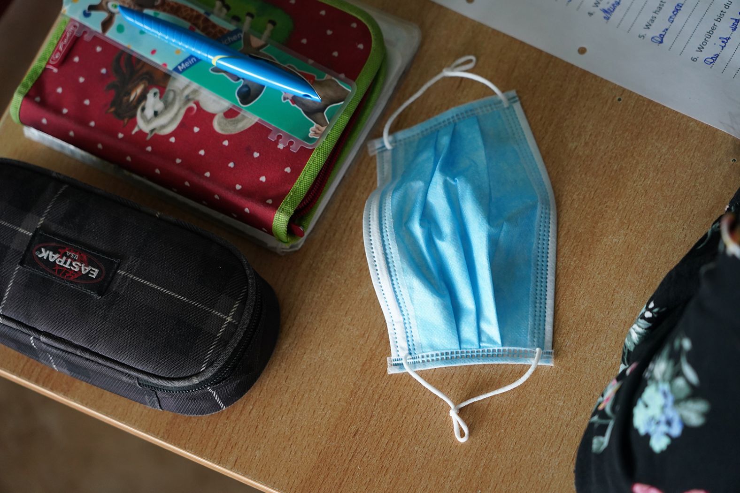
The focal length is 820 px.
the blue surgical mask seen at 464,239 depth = 50 cm
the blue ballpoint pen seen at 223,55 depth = 49 cm
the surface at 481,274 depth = 49 cm
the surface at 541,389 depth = 48 cm
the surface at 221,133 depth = 50 cm
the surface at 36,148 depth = 54 cm
